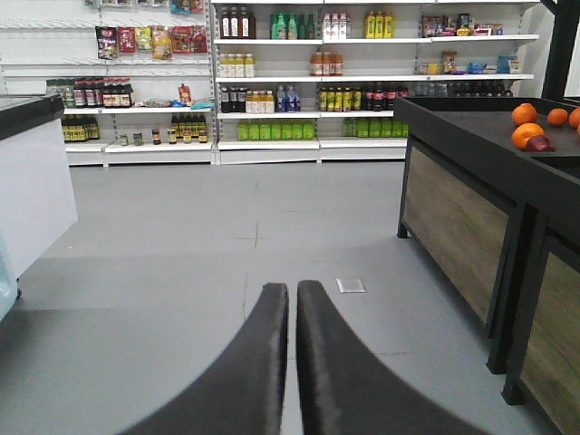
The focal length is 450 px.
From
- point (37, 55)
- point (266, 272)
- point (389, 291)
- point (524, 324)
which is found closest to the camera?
point (524, 324)

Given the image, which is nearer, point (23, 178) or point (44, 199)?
point (23, 178)

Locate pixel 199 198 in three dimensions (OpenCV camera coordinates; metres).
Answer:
(-0.608, -0.030, 3.092)

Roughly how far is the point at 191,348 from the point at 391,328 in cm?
74.0

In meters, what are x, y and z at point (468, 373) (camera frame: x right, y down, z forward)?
(0.580, 0.550, 1.453)

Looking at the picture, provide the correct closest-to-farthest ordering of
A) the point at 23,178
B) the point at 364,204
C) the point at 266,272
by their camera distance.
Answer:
the point at 23,178
the point at 266,272
the point at 364,204

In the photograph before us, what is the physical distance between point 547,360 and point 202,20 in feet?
11.96

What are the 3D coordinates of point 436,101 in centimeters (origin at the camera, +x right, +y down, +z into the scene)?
(72.8, -50.3, 220.8)

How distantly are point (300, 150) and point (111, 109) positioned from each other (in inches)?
64.20

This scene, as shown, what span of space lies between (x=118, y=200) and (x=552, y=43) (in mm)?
2685

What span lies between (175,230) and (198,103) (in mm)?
1656

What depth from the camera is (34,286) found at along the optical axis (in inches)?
79.30

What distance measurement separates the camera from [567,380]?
1040 millimetres

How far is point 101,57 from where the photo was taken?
387.4cm

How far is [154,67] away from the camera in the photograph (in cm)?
396.1

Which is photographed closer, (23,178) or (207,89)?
(23,178)

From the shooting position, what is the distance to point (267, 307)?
0.332 ft

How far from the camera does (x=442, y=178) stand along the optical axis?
181.9 cm

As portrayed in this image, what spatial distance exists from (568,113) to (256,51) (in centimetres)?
272.2

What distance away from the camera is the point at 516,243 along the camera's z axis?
49.75 inches

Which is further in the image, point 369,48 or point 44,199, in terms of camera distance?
point 369,48

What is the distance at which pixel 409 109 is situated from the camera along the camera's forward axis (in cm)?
203.1

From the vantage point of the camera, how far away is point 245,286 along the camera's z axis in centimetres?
199.1
